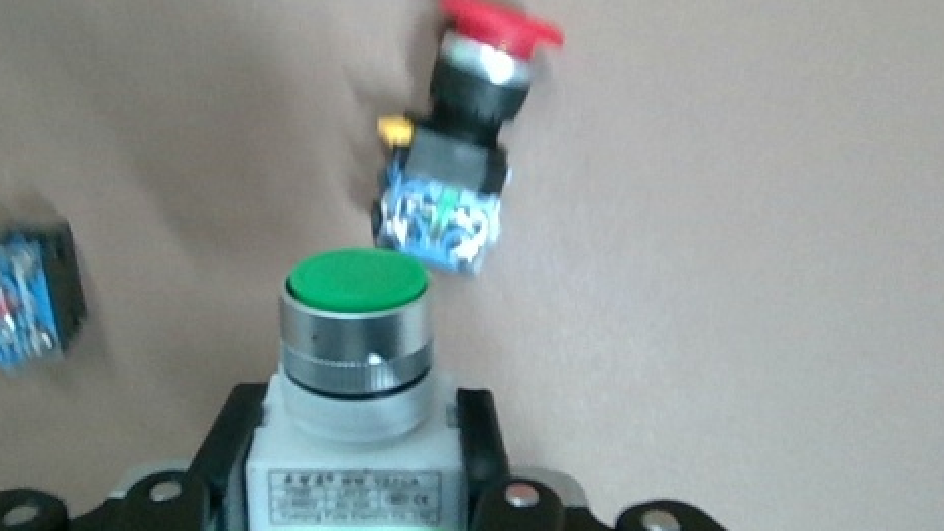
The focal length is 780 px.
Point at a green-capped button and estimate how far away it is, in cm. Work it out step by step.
Location: (349, 281)
Endpoints: (289, 280), (426, 280)
Span in pixels = 426 - 289 = 137 px
True span ≈ 2.4 cm
Distance = focal length * true span / span in pixels = 780 * 2.4 / 137 = 13.7 cm
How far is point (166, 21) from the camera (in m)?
0.232
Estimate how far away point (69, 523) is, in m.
0.113
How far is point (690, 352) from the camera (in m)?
0.276
